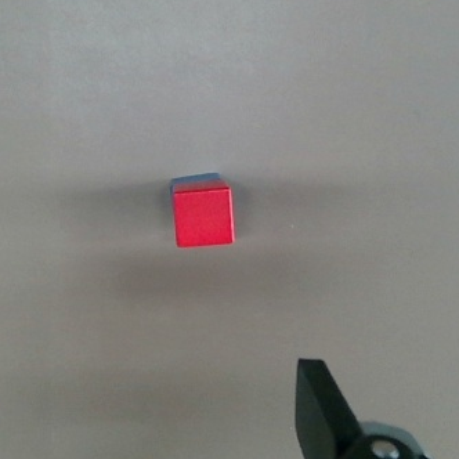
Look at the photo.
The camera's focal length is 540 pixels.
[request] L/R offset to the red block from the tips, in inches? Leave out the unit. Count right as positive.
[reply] +1.3
